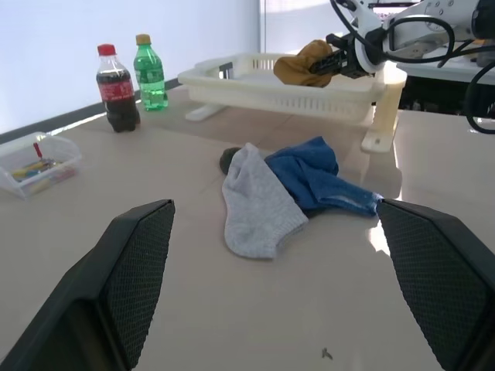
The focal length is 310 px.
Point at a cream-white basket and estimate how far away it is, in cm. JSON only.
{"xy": [351, 104], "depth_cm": 43.1}
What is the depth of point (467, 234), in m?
0.07
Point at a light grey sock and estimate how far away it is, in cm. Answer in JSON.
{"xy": [264, 214], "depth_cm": 34.4}
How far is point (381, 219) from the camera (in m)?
0.10
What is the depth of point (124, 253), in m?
0.07
